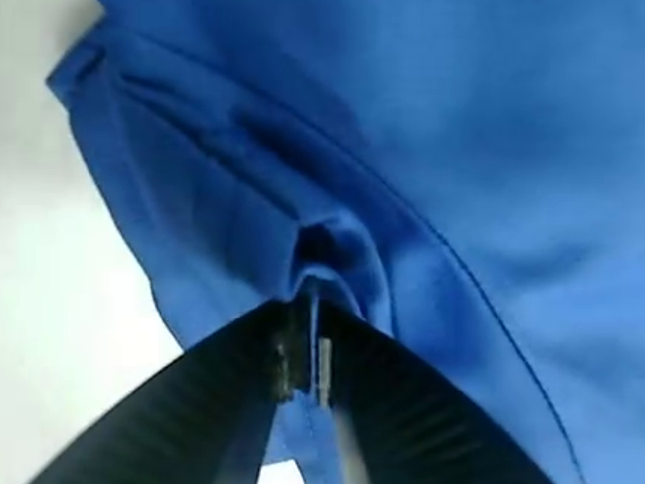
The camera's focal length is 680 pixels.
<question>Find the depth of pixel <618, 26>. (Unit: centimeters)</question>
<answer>10.2</answer>
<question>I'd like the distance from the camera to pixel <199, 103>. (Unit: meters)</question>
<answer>0.121</answer>
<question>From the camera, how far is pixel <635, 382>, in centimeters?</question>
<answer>14.2</answer>
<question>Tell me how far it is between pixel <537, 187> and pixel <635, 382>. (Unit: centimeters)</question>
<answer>5.4</answer>
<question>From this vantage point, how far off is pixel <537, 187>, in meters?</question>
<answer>0.119</answer>
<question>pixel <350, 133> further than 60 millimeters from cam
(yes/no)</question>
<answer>Yes.</answer>
